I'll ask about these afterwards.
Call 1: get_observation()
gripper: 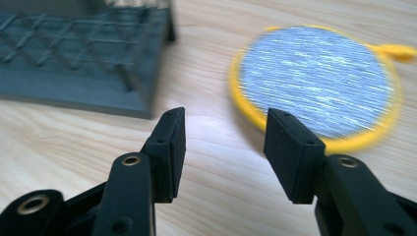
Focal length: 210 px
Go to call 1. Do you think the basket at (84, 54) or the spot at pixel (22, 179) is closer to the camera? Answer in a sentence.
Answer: The spot at pixel (22, 179) is the nearer one.
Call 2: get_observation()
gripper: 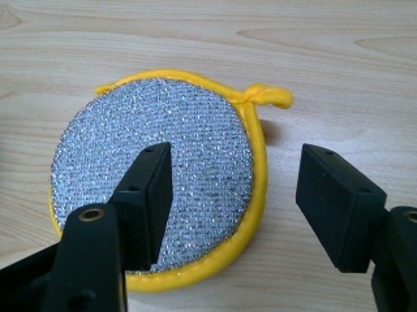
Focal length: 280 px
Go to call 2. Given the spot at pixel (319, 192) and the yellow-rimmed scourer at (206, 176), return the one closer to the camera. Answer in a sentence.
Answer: The closer one is the spot at pixel (319, 192).
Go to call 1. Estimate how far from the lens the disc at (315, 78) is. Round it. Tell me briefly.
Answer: 0.16 m, roughly.
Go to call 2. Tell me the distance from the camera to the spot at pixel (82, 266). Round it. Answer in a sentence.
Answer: That's 0.05 m.
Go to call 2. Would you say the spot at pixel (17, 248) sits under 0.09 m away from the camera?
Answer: no
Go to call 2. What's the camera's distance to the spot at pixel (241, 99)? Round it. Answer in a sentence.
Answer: The depth is 0.15 m.
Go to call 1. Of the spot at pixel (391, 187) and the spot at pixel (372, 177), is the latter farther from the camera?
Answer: no
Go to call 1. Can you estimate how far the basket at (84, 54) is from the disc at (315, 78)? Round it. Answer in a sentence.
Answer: The distance is about 0.19 m.
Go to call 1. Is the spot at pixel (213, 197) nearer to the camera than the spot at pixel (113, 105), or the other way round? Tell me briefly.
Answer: The spot at pixel (213, 197), it seems.
